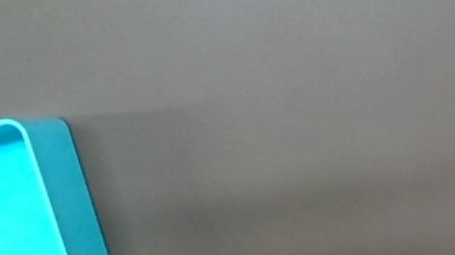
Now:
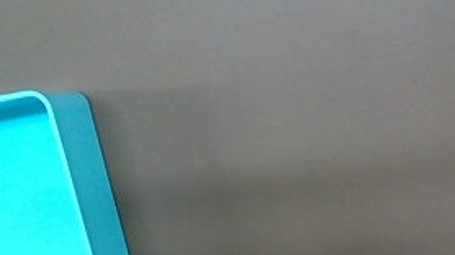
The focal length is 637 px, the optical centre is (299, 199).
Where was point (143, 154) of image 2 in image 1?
[123, 175]
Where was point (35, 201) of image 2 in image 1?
[20, 226]
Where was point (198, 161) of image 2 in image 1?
[178, 179]
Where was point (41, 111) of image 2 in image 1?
[20, 139]
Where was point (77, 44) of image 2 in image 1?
[55, 72]
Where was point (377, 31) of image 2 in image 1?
[345, 46]
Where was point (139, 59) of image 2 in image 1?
[115, 83]
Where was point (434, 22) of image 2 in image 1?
[400, 34]
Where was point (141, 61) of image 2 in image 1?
[117, 85]
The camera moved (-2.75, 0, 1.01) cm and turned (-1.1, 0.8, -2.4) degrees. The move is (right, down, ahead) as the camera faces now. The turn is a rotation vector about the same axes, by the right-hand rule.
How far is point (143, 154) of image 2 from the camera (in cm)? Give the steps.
Match in image 1: (123, 175)
Lens distortion: small
With the camera's turn undone = (123, 175) rotated by (1.1, -0.8, 2.4) degrees = (115, 155)
Parallax in x = 115 − 143 = -28 px
Pixels from centre = 115 − 299 = -184 px
Depth = (focal length × move right − pixels from centre × move ahead) ÷ parallax = (637 × (-2.75) − (-184) × 1.01) ÷ (-28) = (-1751.75 − (-185.84)) ÷ (-28) = -1565.91 ÷ (-28) = 55.9 cm
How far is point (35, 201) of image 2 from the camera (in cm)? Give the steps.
Match in image 1: (20, 226)
Lens distortion: small
With the camera's turn undone = (20, 226) rotated by (1.1, -0.8, 2.4) degrees = (9, 202)
Parallax in x = 9 − 35 = -26 px
Pixels from centre = 9 − 299 = -290 px
Depth = (focal length × move right − pixels from centre × move ahead) ÷ parallax = (637 × (-2.75) − (-290) × 1.01) ÷ (-26) = (-1751.75 − (-292.9)) ÷ (-26) = -1458.85 ÷ (-26) = 56.1 cm
